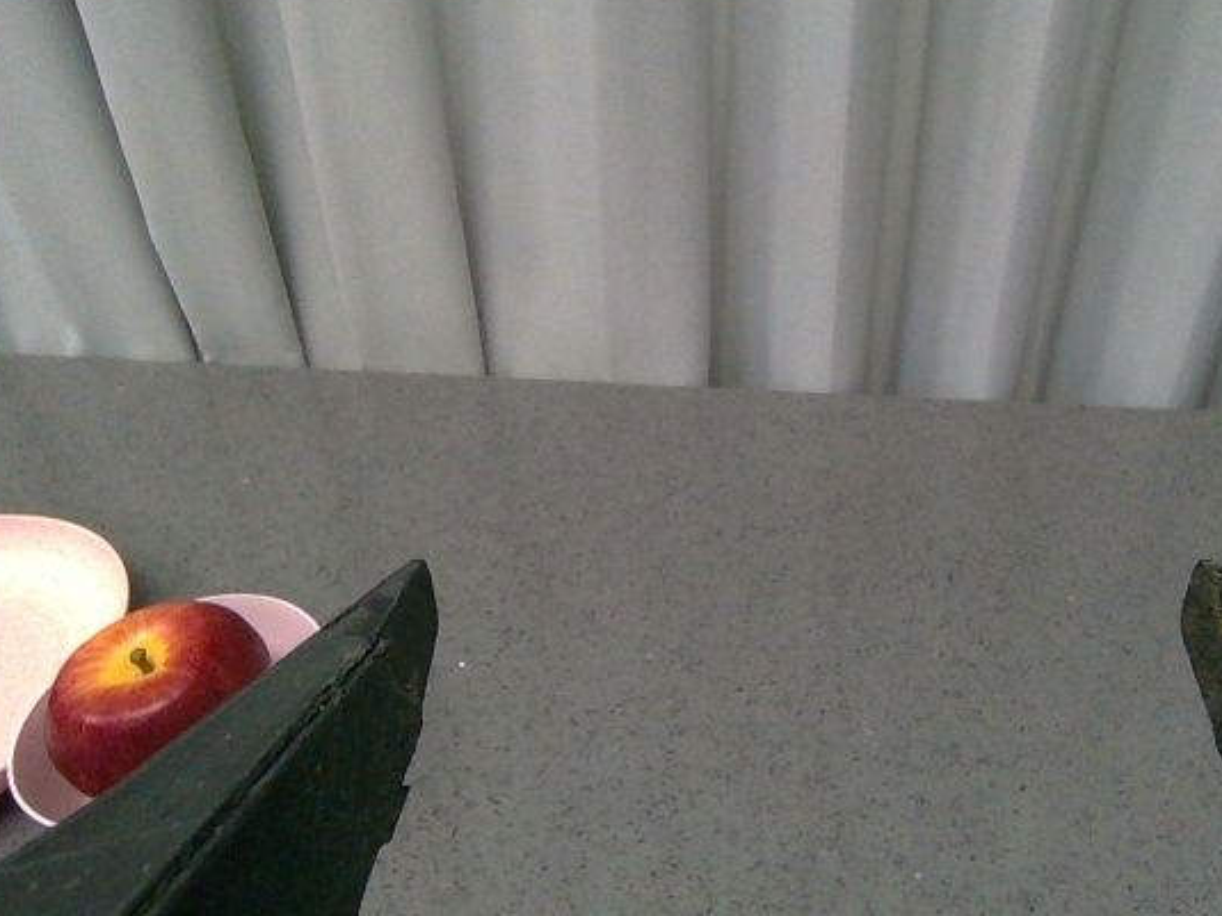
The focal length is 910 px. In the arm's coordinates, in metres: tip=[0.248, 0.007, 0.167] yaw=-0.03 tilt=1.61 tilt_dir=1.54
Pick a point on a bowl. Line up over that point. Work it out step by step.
Bowl: pixel (44, 796)
Going straight down, the gripper lands: below the image
Offset right in the image ≈ -0.277 m
Offset up in the image ≈ 0.157 m
Image right, in the arm's axes = (cos(yaw), sin(yaw)) = (cos(-0.03), sin(-0.03)) = (1.000, -0.030)
Image up, in the arm's axes = (-sin(yaw), cos(yaw)) = (0.030, 1.000)
Move = offset right × image right + offset up × image up = -0.277 × (1.000, -0.030) + 0.157 × (0.030, 1.000) = (-0.272, 0.165) m
Target = tip + move = (0.248, 0.007) + (-0.272, 0.165) = (-0.024, 0.172) m
Distance to move = √((-0.272)² + 0.165²) = 0.318 m
Lined up already (within 0.02 m)? 0.318 ≥ 0.02, so no
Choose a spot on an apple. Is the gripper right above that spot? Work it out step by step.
Apple: pixel (161, 665)
Going straight down, the gripper lands: below the image
Offset right in the image ≈ -0.231 m
Offset up in the image ≈ 0.180 m
Image right, in the arm's axes = (cos(yaw), sin(yaw)) = (cos(-0.03), sin(-0.03)) = (1.000, -0.030)
Image up, in the arm's axes = (-sin(yaw), cos(yaw)) = (0.030, 1.000)
Move = offset right × image right + offset up × image up = -0.231 × (1.000, -0.030) + 0.180 × (0.030, 1.000) = (-0.226, 0.187) m
Target = tip + move = (0.248, 0.007) + (-0.226, 0.187) = (0.022, 0.194) m
Distance to move = √((-0.226)² + 0.187²) = 0.293 m
Lined up (within 0.02 m)? 0.293 ≥ 0.02, so no
